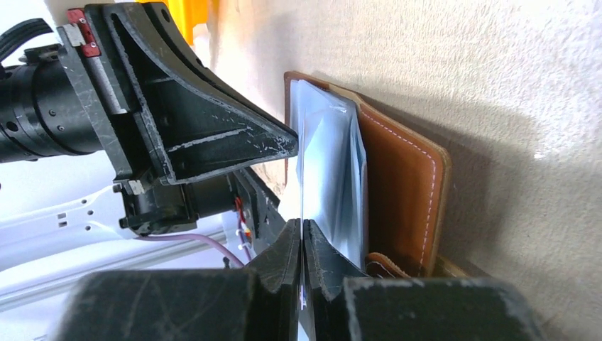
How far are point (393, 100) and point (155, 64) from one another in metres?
0.129

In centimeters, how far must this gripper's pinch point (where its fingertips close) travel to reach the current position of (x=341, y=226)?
2.0

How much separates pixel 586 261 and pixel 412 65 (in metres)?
0.080

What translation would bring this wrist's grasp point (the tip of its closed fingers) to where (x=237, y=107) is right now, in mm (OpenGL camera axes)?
(-39, 66, -34)

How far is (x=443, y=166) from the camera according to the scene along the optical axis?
0.098 meters

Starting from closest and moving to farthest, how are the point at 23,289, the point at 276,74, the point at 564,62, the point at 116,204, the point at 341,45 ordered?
the point at 564,62 < the point at 341,45 < the point at 276,74 < the point at 116,204 < the point at 23,289

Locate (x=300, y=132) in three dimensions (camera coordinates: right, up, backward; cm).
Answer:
(-0.4, 2.6, -19.3)

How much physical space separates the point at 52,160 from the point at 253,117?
62.5cm

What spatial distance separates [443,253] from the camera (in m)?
0.123

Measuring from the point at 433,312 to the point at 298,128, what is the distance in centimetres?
17.4

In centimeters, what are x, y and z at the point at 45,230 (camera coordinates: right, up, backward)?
(-30.6, -6.5, -35.5)

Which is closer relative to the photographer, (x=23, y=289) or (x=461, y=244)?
(x=461, y=244)

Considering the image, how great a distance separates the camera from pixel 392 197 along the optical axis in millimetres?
130

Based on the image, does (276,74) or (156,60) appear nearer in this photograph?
(156,60)

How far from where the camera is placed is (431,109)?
0.111 meters

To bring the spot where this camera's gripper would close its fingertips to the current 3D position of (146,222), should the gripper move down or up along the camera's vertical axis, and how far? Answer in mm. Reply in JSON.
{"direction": "down", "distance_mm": 32}

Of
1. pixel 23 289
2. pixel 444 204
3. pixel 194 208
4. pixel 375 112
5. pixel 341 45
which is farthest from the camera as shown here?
pixel 23 289

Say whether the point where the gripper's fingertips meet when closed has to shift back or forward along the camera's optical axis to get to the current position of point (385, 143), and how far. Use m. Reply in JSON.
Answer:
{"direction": "back", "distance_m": 0.022}

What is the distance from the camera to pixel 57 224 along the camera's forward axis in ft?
1.178

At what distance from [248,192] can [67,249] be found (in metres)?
0.230

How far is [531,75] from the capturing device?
0.079 meters

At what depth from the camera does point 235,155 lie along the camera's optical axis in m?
0.199

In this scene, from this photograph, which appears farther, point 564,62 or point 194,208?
point 194,208

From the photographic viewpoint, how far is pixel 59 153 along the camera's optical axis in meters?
0.188

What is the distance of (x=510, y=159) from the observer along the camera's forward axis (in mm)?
89

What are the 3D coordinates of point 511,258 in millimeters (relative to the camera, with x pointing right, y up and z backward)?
(65, -26, -96)

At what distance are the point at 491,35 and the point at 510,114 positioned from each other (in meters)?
0.023
